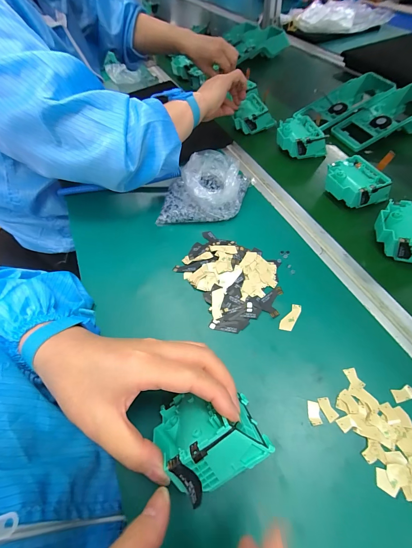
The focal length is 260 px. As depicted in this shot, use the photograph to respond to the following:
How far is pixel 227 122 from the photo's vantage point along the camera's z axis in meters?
0.598

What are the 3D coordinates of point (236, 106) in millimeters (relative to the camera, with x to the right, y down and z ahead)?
(63, -343, 530)

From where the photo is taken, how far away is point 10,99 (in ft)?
0.948

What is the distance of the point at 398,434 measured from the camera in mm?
227

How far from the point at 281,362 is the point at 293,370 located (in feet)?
0.043

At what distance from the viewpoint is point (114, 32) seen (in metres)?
0.562

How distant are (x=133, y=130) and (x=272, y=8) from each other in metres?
1.418

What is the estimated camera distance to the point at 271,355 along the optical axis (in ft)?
0.908

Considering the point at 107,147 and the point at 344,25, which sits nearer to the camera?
the point at 107,147

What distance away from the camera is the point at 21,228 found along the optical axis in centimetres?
51.9

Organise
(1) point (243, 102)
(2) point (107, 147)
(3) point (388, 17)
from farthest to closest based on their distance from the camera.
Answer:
(3) point (388, 17) > (1) point (243, 102) > (2) point (107, 147)

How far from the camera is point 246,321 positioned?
11.79 inches

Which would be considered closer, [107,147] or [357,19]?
[107,147]

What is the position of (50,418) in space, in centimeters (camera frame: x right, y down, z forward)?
(-12.7, 11.9, 21.2)

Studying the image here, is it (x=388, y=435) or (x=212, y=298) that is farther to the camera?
(x=212, y=298)

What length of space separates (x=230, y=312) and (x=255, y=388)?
86mm

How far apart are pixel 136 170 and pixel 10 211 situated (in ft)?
0.947

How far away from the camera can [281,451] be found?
0.229 meters

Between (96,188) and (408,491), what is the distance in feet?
1.789

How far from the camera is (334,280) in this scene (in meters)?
0.321

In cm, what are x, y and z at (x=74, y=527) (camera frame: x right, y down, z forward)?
(-9.7, 18.6, 19.0)

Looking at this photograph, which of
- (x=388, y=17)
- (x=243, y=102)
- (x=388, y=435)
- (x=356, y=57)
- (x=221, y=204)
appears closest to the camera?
(x=388, y=435)

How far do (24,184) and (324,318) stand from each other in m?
0.515
